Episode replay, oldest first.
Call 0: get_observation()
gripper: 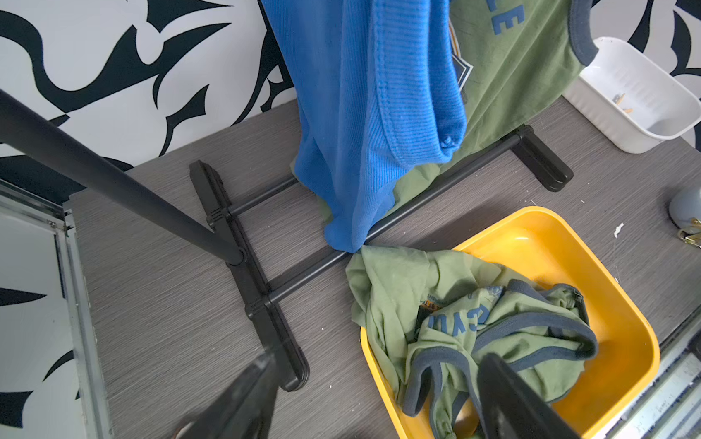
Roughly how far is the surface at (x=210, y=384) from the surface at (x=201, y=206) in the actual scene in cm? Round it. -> 27
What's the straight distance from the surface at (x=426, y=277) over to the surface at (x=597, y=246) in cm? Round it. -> 35
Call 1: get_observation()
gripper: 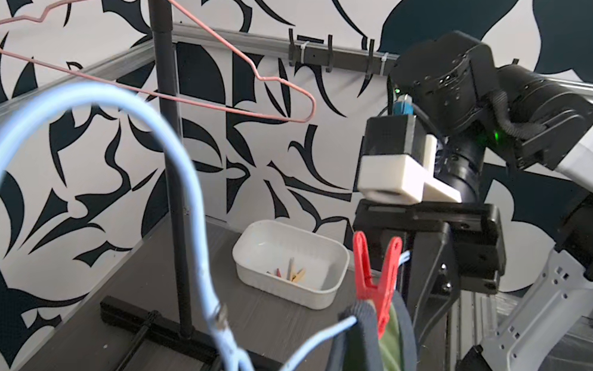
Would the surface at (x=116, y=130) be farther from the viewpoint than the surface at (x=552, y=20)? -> Yes.
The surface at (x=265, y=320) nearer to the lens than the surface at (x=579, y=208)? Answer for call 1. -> No.
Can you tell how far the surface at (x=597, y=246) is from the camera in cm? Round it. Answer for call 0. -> 46
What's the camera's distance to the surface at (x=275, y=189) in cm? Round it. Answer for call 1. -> 99
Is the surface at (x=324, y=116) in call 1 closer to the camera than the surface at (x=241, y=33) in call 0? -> No.
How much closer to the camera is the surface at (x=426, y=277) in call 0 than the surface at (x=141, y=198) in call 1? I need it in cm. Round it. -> 57
